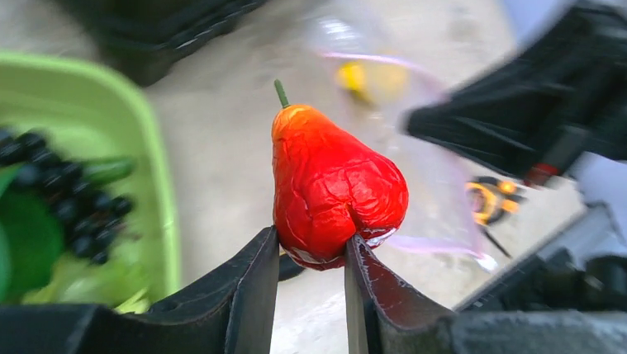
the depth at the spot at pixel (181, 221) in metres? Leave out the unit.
0.367
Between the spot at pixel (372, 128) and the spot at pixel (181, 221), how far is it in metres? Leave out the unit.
0.278
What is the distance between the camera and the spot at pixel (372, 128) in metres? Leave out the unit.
0.497
